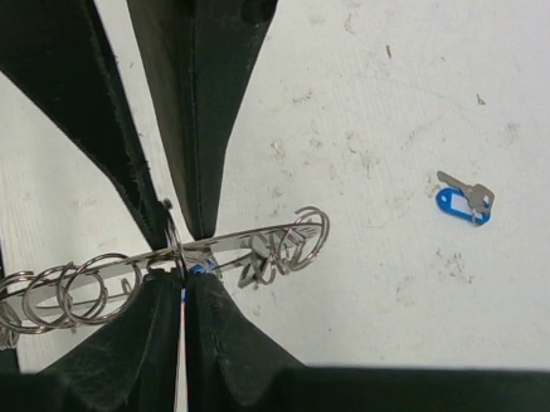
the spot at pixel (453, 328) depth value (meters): 0.461
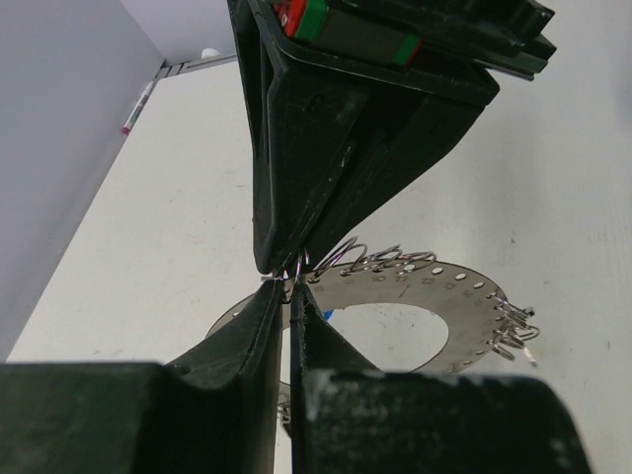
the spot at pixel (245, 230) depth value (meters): 0.485
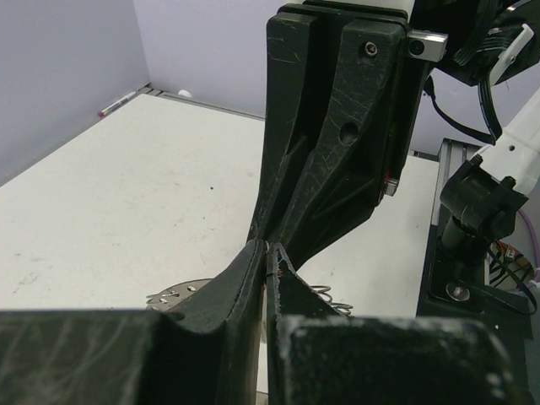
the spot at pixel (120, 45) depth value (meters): 0.849
